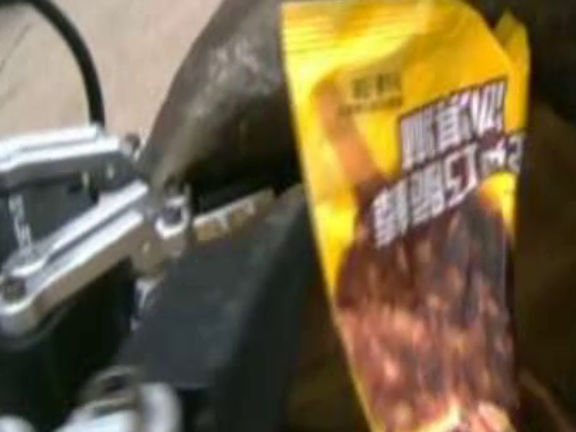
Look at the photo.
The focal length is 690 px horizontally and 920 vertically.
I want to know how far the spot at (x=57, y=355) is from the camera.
230 millimetres.
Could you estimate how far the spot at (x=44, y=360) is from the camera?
227 millimetres.
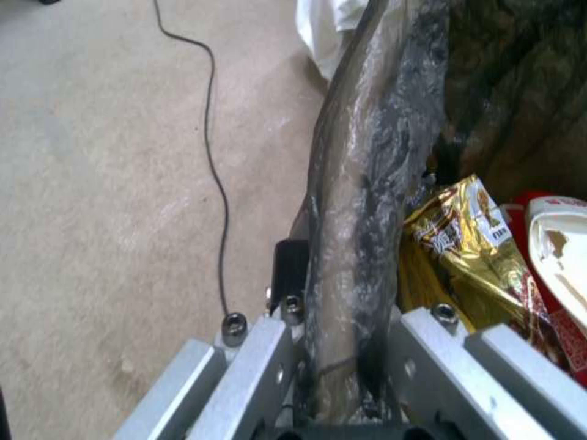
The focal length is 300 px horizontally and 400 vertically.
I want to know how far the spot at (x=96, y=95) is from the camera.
826 millimetres.
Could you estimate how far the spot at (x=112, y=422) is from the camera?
426 millimetres.
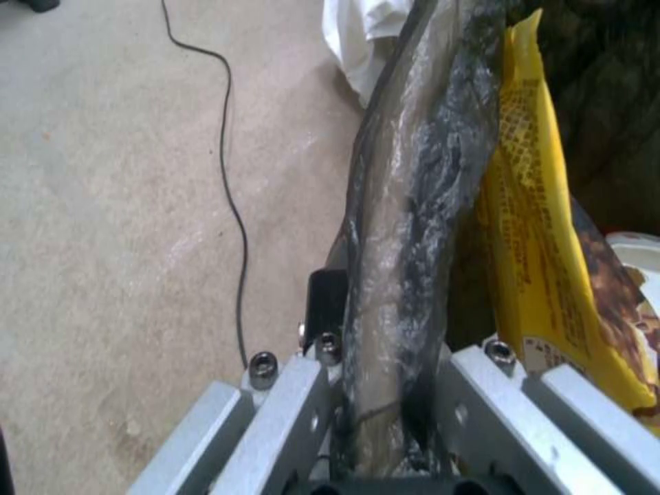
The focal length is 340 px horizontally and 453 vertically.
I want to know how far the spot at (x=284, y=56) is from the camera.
932 millimetres.
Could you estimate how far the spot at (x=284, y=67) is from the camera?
911 millimetres.
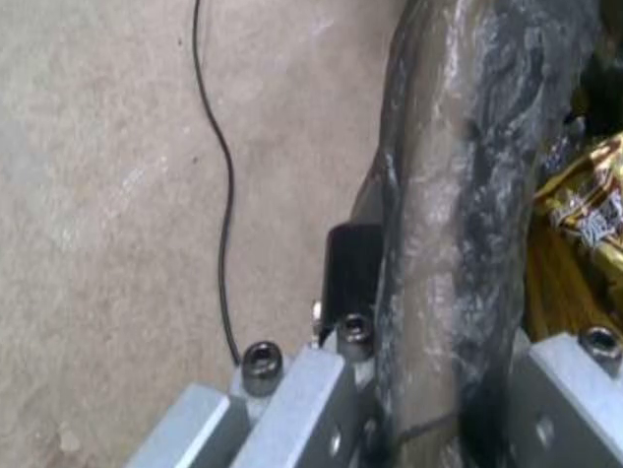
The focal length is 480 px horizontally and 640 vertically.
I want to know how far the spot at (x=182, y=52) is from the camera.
734 millimetres.
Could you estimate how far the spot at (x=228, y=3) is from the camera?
780 millimetres.
